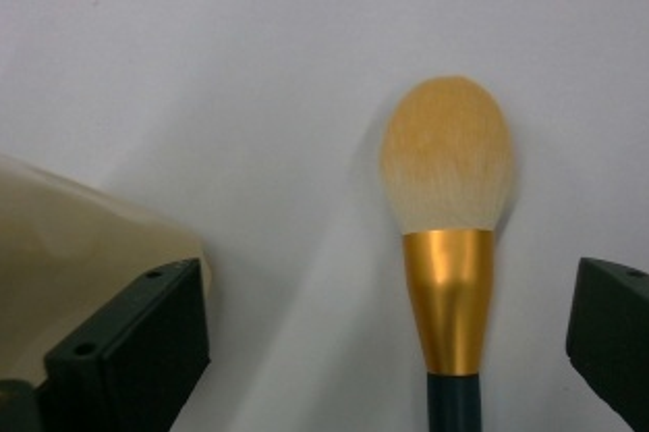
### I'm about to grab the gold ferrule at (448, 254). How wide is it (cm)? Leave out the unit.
2.3

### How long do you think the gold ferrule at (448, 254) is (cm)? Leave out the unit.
4.5

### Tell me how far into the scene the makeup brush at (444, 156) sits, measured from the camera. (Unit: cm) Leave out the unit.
13.9

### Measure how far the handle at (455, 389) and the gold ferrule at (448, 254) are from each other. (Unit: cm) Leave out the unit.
4.2

